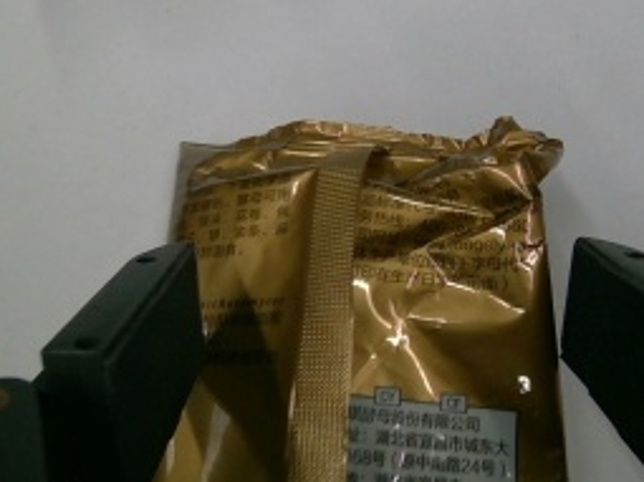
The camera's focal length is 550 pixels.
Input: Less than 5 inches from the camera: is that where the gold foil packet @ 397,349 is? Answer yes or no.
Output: yes
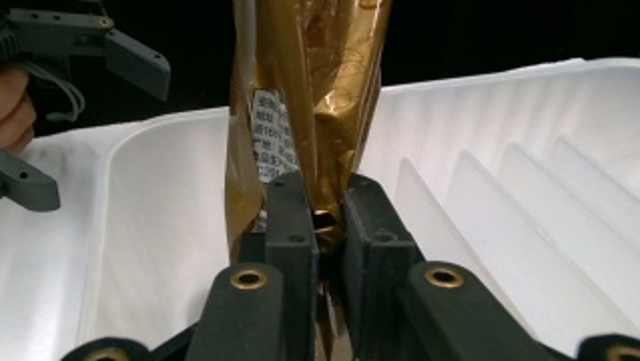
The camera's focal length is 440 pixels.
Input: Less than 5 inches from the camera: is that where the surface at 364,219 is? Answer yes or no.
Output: yes
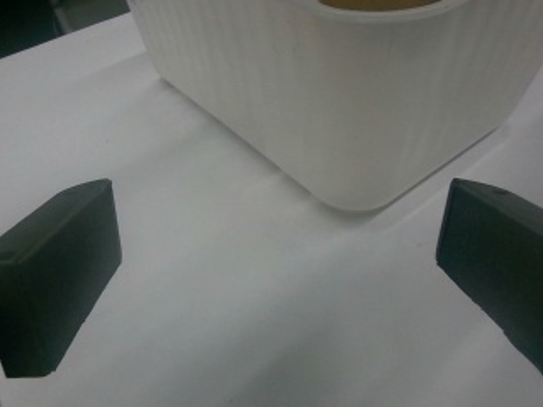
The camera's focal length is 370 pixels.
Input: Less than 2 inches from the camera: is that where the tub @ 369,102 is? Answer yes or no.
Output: no
